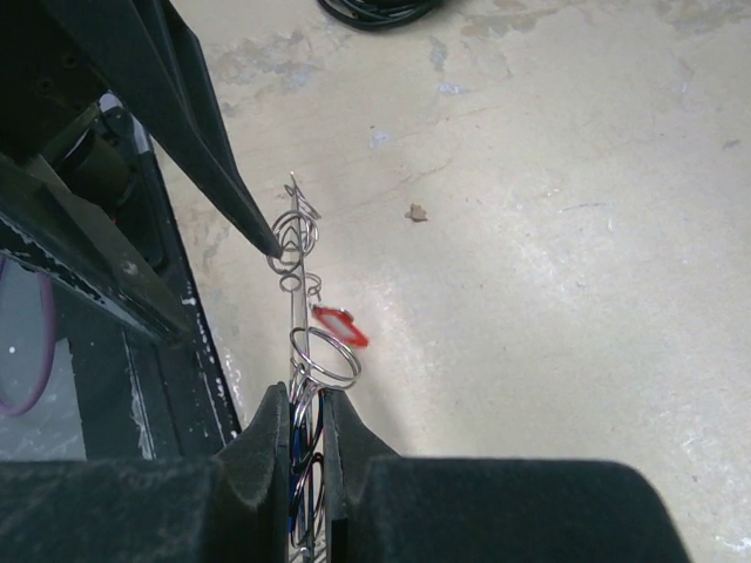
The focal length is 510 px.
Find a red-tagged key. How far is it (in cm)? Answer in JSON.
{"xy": [336, 319], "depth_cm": 35.2}
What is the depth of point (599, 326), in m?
0.304
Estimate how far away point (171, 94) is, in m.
0.112
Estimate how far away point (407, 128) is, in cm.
40.2
